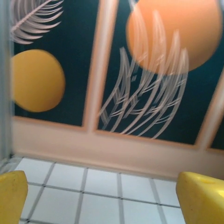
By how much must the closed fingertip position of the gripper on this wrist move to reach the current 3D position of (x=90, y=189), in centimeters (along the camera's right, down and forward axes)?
(-5.1, 16.8, 38.6)

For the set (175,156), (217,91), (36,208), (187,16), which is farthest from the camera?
(175,156)

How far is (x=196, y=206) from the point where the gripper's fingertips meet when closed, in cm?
4.3

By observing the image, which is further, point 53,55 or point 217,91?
point 217,91

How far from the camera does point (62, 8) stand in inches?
17.60

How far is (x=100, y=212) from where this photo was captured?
0.419 metres

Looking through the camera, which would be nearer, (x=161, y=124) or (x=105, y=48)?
(x=105, y=48)

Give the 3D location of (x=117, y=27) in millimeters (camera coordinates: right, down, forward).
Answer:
(12, -212, 465)

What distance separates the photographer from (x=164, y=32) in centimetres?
47.2

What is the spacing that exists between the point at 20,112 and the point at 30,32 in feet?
0.754

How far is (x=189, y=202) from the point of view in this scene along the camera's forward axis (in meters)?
0.084

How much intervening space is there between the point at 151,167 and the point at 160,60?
33.6 cm

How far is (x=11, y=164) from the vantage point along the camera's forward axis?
0.516 meters

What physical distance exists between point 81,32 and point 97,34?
0.040m

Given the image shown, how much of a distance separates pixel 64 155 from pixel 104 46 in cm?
35.7

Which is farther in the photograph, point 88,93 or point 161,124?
point 161,124

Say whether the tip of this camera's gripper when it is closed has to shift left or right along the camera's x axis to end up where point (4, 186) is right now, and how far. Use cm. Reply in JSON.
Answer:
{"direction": "left", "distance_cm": 3.8}

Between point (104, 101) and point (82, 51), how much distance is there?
152 millimetres

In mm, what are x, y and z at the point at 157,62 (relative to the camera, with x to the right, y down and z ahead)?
(121, -130, 497)

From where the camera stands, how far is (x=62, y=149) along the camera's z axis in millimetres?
584

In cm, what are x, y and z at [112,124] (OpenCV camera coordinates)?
(0.2, 3.7, 55.6)

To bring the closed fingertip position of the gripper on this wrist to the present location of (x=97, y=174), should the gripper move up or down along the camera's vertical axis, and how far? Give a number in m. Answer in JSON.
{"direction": "down", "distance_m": 0.149}

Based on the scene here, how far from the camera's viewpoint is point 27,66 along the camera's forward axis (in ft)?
1.618

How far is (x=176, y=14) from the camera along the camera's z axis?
458mm

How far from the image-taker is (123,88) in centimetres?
52.0

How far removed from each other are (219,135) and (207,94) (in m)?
0.137

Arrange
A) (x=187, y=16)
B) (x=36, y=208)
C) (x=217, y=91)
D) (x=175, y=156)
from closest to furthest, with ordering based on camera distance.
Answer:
(x=36, y=208)
(x=187, y=16)
(x=217, y=91)
(x=175, y=156)
